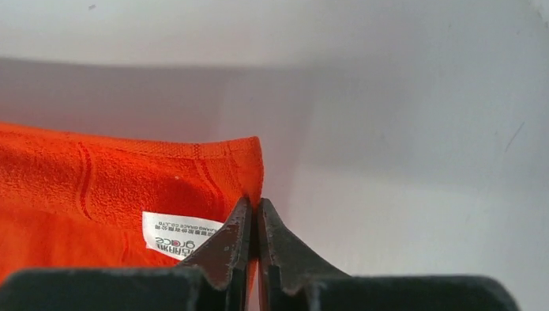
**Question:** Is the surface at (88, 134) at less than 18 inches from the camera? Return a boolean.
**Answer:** true

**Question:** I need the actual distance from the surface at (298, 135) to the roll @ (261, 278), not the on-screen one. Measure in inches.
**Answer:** This photo doesn't show any roll.

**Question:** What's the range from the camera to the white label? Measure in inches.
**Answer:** 6.9 inches

